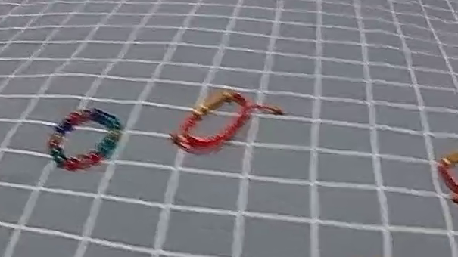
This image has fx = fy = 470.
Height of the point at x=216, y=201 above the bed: 0.0cm
